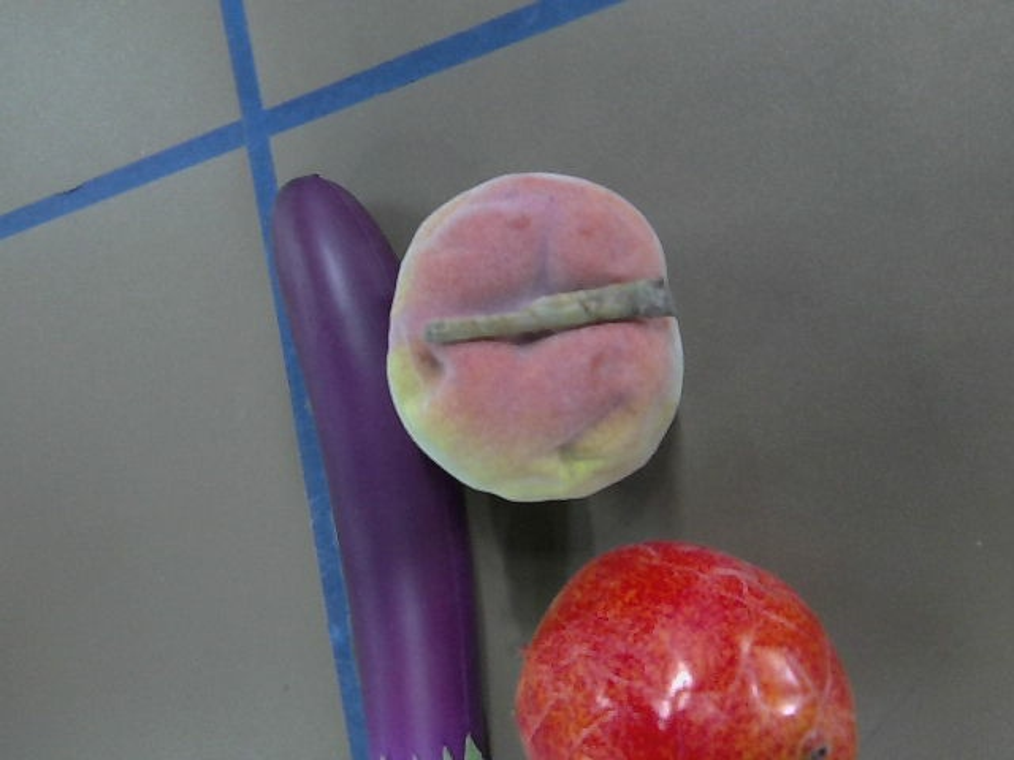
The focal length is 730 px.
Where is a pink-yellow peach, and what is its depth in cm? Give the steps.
Position in the image: (550, 415)
Endpoints: (535, 173), (535, 499)
Size in the image = 499 - 173 = 326 px
True size ~ 7.9 cm
Depth = focal length * true size / size in the image = 730 * 7.9 / 326 = 17.7 cm
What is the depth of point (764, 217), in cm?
20.8
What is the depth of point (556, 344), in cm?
16.2
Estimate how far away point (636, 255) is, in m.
0.168
